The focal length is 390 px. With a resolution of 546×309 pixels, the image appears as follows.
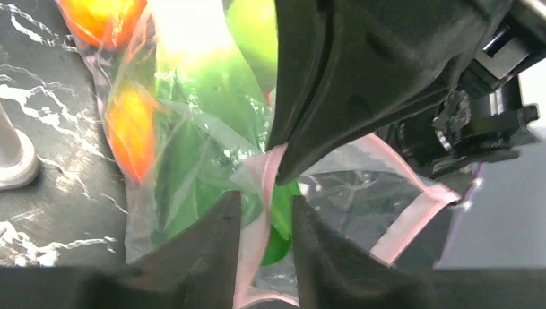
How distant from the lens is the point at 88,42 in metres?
0.306

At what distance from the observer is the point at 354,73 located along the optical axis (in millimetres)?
94

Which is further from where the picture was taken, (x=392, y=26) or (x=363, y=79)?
(x=363, y=79)

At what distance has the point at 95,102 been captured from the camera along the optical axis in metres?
0.319

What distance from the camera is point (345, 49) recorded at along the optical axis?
0.291 feet

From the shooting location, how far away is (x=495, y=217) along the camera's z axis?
48.8 centimetres

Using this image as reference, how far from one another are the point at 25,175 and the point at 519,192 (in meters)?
0.565

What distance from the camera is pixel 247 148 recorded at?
0.546 ft

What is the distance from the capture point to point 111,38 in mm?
290

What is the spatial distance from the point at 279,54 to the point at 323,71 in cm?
1.9

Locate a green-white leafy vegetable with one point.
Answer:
[196,63]

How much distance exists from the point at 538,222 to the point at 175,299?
1.985 feet

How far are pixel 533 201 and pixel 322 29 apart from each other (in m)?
0.561

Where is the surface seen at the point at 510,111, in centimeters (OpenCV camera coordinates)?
(19.3, -3.5, 31.4)

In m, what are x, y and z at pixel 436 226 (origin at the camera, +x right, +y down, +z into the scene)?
(0.187, 0.082, 0.445)

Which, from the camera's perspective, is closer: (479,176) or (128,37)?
(128,37)

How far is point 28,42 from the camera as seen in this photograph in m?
0.307

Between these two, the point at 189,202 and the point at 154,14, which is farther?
the point at 154,14
